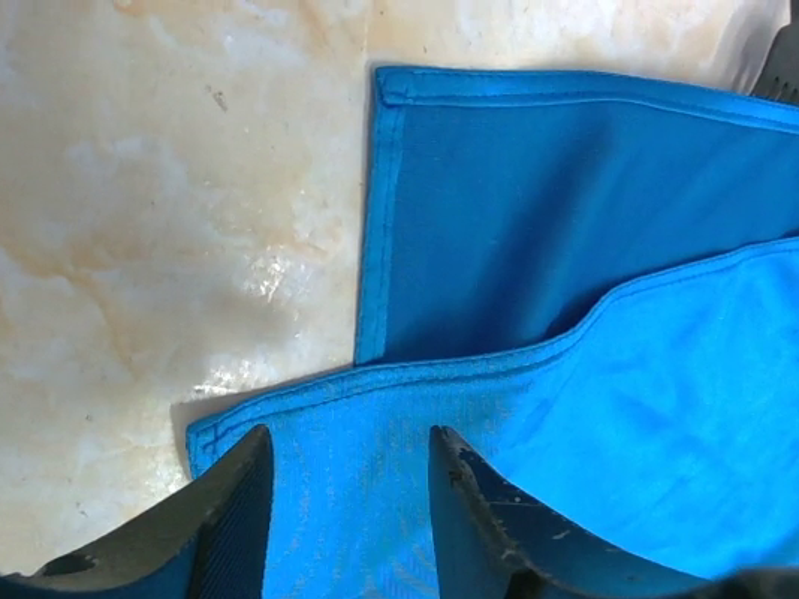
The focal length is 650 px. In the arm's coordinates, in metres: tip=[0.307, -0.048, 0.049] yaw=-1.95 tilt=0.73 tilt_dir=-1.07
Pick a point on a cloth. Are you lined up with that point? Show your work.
Cloth: pixel (660, 250)
Where the gripper would land if it went straight down: (285, 391)
Gap right in the picture: about 0.155 m
Gap up in the picture: about 0.027 m
Picture right, in the arm's axes = (cos(yaw), sin(yaw)) = (cos(-1.95), sin(-1.95)) = (-0.370, -0.929)
Picture up, in the arm's axes = (-sin(yaw), cos(yaw)) = (0.929, -0.370)
Move = gap right * picture right + gap up * picture up = 0.155 * (-0.370, -0.929) + 0.027 * (0.929, -0.370) = (-0.032, -0.154) m
Target = tip + move = (0.307, -0.048) + (-0.032, -0.154) = (0.275, -0.202) m
Distance to move = sqrt((-0.032)^2 + (-0.154)^2) = 0.157 m
Lined up (within 0.02 m)? 0.157 >= 0.02, so no
